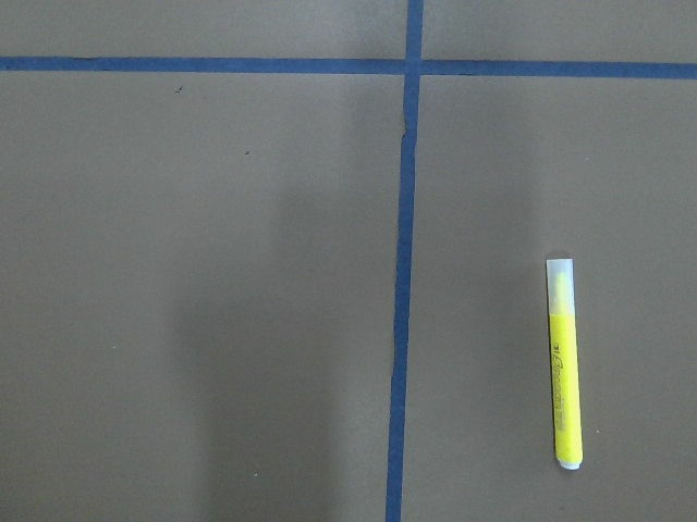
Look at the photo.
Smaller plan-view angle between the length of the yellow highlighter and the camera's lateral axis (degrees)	87
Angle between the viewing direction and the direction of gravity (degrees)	4
